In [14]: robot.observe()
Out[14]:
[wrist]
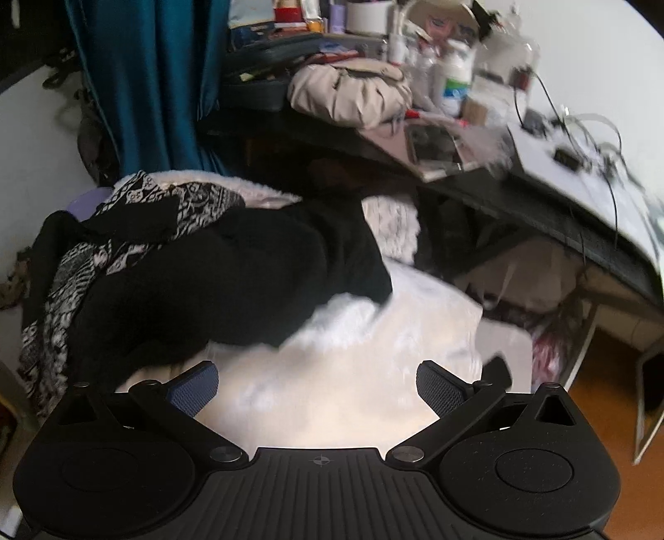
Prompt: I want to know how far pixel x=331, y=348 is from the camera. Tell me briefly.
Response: The camera is separated from pixel x=331, y=348 by 29.3 cm.

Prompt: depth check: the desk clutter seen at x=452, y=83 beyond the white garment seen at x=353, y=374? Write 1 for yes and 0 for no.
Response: 1

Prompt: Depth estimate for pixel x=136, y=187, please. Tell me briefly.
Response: Looking through the camera, pixel x=136, y=187 is about 42.8 cm away.

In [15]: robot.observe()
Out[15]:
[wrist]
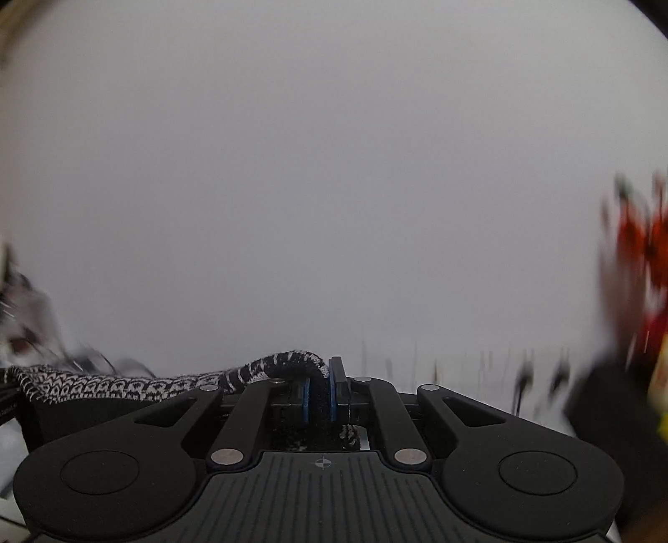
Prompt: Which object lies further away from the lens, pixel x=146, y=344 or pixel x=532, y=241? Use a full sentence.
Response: Comparing pixel x=532, y=241 and pixel x=146, y=344, the more distant object is pixel x=146, y=344.

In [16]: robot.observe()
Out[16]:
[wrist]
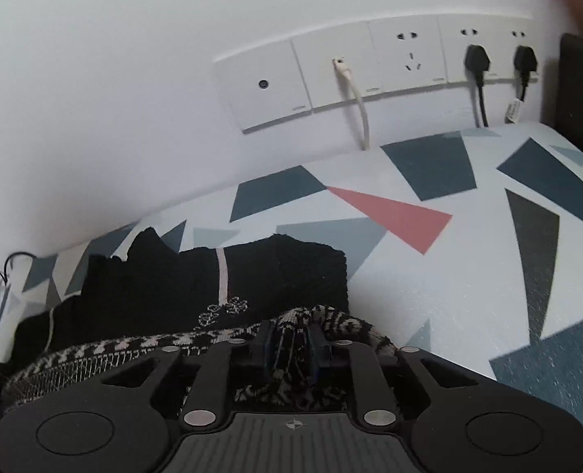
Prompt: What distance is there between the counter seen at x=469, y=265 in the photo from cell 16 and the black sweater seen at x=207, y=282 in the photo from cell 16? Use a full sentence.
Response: The actual distance between the counter seen at x=469, y=265 in the photo from cell 16 and the black sweater seen at x=207, y=282 in the photo from cell 16 is close to 21.2 cm.

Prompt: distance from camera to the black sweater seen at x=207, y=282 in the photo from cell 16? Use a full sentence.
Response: Looking through the camera, the black sweater seen at x=207, y=282 in the photo from cell 16 is about 25.6 cm away.

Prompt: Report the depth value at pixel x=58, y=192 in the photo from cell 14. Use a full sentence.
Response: From the lens, pixel x=58, y=192 in the photo from cell 14 is about 136.2 cm away.

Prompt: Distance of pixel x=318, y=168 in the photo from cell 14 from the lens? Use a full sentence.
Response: The z-distance from the camera to pixel x=318, y=168 in the photo from cell 14 is 88.2 cm.

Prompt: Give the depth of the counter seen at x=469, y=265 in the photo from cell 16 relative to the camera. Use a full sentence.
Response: The counter seen at x=469, y=265 in the photo from cell 16 has a depth from the camera of 19.8 cm.

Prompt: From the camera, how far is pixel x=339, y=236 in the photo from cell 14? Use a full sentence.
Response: Seen from the camera, pixel x=339, y=236 in the photo from cell 14 lies at a depth of 38.5 cm.

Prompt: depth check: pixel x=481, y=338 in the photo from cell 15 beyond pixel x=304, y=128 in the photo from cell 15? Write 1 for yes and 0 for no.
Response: 1

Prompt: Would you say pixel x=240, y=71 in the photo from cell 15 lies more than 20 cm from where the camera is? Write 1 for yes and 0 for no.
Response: 1

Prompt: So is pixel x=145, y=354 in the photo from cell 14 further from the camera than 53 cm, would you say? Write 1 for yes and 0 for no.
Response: 0

